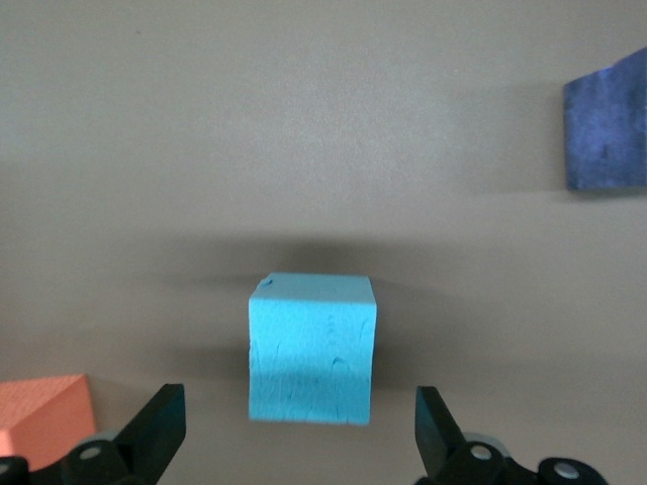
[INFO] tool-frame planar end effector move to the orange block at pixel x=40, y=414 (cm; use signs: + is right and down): (-14.4, 3.2)
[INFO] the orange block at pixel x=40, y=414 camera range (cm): 20.9
